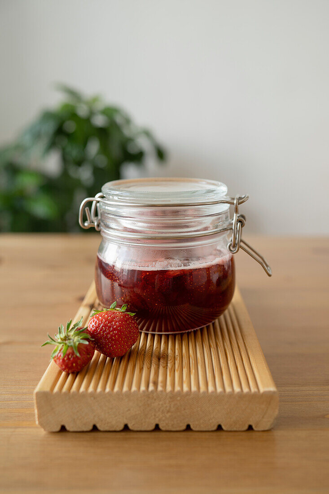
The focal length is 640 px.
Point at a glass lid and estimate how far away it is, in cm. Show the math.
Position in the image: (164, 191)
Endpoints: (102, 191), (226, 191)
Size in pixels = 226 − 102 = 124 px
Real size ≈ 8.9 cm
Depth = focal length × real size / size in pixels = 640 × 8.9 / 124 = 45.9 cm
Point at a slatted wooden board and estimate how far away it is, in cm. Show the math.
Position in the image: (167, 381)
Endpoints: (34, 398), (268, 370)
Size in pixels = √((268 − 34)² + (398 − 370)²) = 236 px
Real size ≈ 14.5 cm
Depth = focal length × real size / size in pixels = 640 × 14.5 / 236 = 39.3 cm
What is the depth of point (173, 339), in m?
0.460
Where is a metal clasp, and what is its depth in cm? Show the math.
Position in the image: (237, 235)
Endpoints: (230, 198), (268, 275)
Size in pixels = √((268 − 230)² + (275 − 198)²) = 86 px
Real size ≈ 6.2 cm
Depth = focal length × real size / size in pixels = 640 × 6.2 / 86 = 46.1 cm
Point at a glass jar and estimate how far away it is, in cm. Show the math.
Position in the image: (166, 249)
Endpoints: (103, 187), (225, 307)
Size in pixels = √((225 − 103)² + (307 − 187)²) = 171 px
Real size ≈ 12.1 cm
Depth = focal length × real size / size in pixels = 640 × 12.1 / 171 = 45.3 cm
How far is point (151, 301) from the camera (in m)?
0.443
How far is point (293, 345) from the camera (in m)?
0.490
